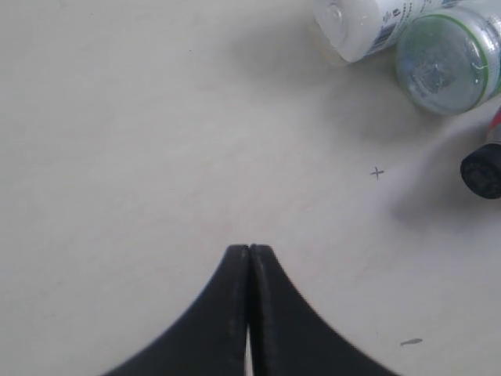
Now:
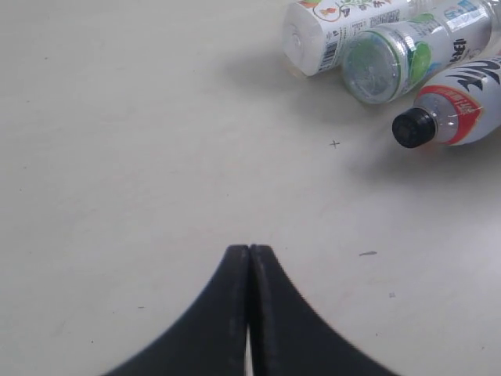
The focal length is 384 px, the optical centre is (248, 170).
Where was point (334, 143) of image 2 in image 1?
[377, 172]
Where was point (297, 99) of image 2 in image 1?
[331, 100]
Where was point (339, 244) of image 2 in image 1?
[378, 328]
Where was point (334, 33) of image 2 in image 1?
[395, 12]
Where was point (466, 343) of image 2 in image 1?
out of view
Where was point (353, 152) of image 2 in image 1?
[402, 185]
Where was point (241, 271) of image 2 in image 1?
on the gripper
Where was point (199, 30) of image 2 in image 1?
out of view
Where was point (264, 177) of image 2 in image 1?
[284, 226]
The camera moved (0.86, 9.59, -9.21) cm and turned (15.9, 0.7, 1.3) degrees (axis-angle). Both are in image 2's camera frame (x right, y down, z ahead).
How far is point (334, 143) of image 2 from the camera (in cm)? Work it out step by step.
Match in image 1: (377, 172)
Lens distortion: small
With the camera's turn undone = (377, 172) rotated by (-15.9, -0.7, -1.3) degrees = (378, 278)
Parallax in y = 278 − 143 = 135 px
Pixels from centre = 278 − 170 = 108 px
Depth = (focal length × move down − pixels from centre × move ahead) / parallax = (384 × 9.59 − 108 × (-9.21)) / 135 = (3682.56 − (-994.68)) / 135 = 4677.24 / 135 = 34.6 cm
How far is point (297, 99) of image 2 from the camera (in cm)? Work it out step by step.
Match in image 1: (331, 100)
Lens distortion: small
With the camera's turn undone = (331, 100) rotated by (-15.9, -0.7, -1.3) degrees = (325, 206)
Parallax in y = 206 − 99 = 107 px
Pixels from centre = 206 − 170 = 36 px
Depth = (focal length × move down − pixels from centre × move ahead) / parallax = (384 × 9.59 − 36 × (-9.21)) / 107 = (3682.56 − (-331.56)) / 107 = 4014.12 / 107 = 37.5 cm
